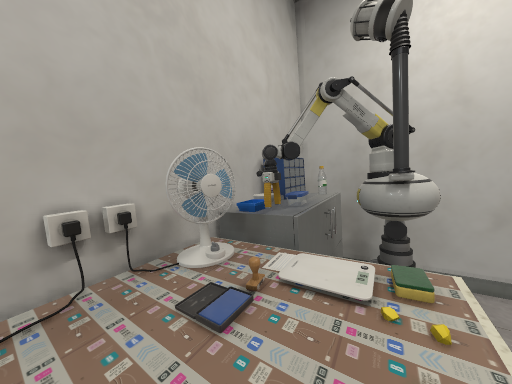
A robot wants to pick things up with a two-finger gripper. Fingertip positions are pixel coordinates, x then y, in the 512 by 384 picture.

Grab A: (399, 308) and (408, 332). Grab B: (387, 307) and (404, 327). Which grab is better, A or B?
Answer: B

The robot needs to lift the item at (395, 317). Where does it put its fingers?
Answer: [[378, 316], [402, 316]]

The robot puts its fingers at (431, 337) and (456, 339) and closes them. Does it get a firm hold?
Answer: Yes

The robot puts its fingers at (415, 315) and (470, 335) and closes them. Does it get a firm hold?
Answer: No

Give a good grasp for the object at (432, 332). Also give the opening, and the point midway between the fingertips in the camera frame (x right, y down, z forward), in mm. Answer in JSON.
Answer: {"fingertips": [[422, 328], [461, 343]], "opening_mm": 45, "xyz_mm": [300, 233, 313]}

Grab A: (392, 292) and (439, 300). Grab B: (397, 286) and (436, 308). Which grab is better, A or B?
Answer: A

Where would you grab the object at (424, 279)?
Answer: [[387, 286], [438, 294]]

